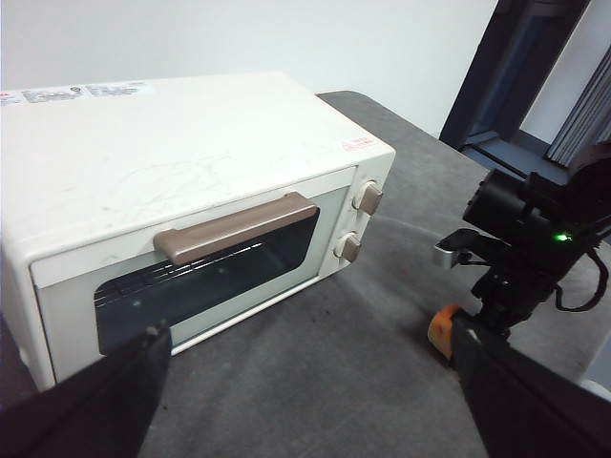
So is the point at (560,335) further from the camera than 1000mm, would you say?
No
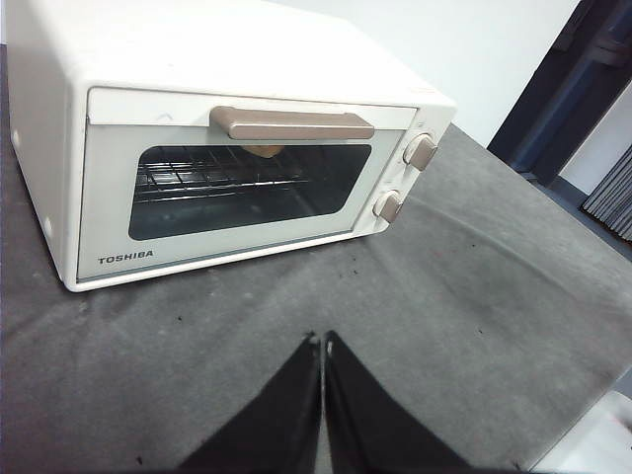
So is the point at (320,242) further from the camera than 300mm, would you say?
Yes
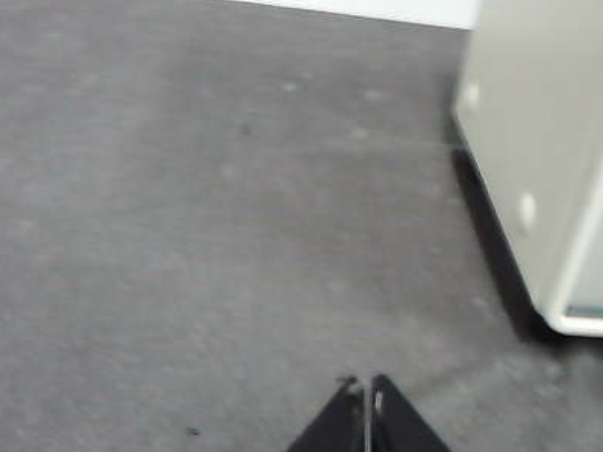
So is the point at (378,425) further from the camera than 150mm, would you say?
No
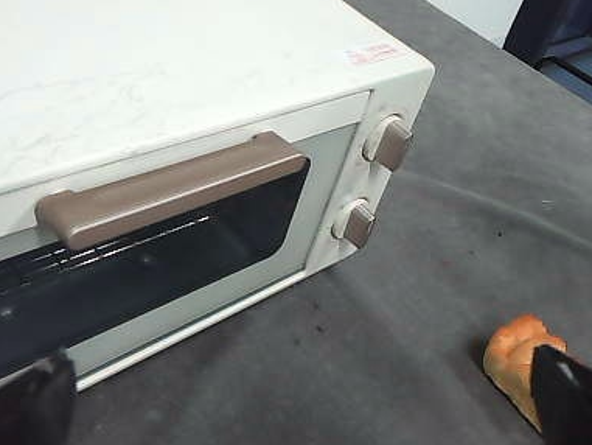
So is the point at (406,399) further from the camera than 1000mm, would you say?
No
